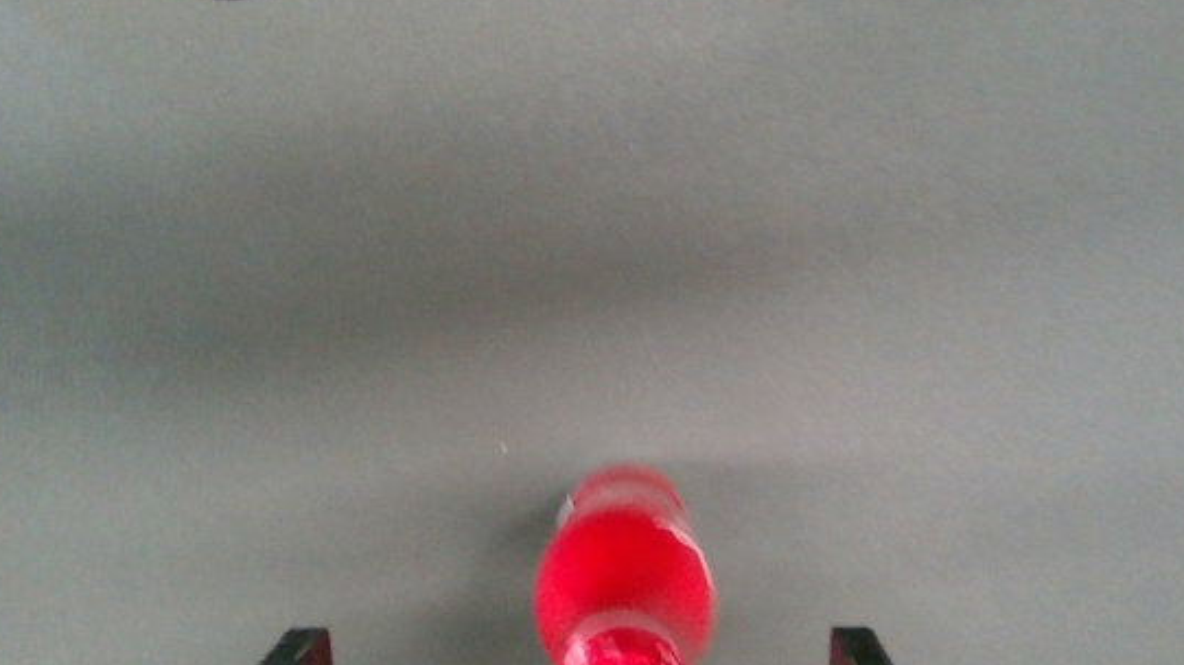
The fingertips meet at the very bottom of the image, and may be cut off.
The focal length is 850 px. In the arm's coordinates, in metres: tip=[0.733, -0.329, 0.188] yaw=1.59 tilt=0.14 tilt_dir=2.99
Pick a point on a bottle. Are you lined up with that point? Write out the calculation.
Bottle: at (627, 598)
Spot straight below the gripper: (584, 558)
Offset right in the picture ≈ 0.011 m
Offset up in the picture ≈ -0.006 m
Picture right, in the arm's axes = (cos(yaw), sin(yaw)) = (cos(1.59), sin(1.59)) = (-0.019, 1.000)
Picture up, in the arm's axes = (-sin(yaw), cos(yaw)) = (-1.000, -0.019)
Move = offset right * picture right + offset up * picture up = 0.011 * (-0.019, 1.000) + (-0.006) * (-1.000, -0.019) = (0.006, 0.011) m
Target = tip + move = (0.733, -0.329) + (0.006, 0.011) = (0.739, -0.318) m
Length of the move = sqrt(0.006^2 + 0.011^2) = 0.013 m
Lined up (within 0.02 m)? 0.013 < 0.02, so yes
